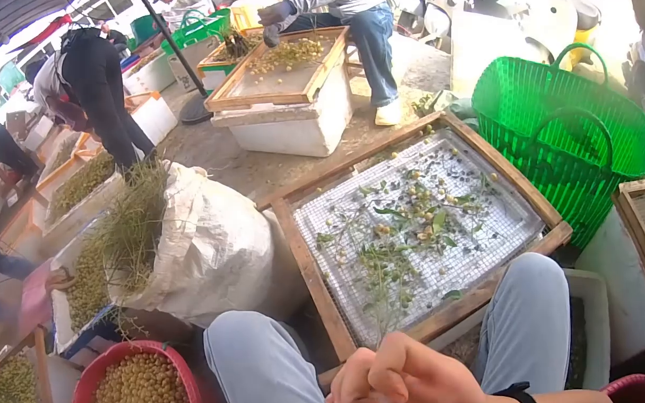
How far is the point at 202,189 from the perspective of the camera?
62.4cm

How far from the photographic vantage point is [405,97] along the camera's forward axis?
1633mm

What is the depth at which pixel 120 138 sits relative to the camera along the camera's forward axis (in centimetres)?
130.5

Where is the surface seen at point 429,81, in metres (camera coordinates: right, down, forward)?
(0.657, -0.724, 1.795)

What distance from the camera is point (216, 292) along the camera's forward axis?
64.2 centimetres

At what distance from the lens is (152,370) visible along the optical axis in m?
0.665

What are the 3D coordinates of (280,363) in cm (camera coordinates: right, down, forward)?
(-5.1, 21.5, 39.3)

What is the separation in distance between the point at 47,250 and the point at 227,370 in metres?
1.608

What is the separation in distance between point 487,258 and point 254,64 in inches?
50.70

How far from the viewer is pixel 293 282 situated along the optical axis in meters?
0.785

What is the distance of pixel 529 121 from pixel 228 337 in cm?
138.0

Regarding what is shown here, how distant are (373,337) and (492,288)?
23.5 cm

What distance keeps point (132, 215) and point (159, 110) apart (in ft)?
5.864

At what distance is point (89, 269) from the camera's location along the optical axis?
0.971 meters

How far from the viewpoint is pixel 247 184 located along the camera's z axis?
151.9 centimetres

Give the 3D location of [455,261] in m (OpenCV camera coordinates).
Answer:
(0.270, 0.111, 0.607)

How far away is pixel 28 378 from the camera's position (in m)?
0.656
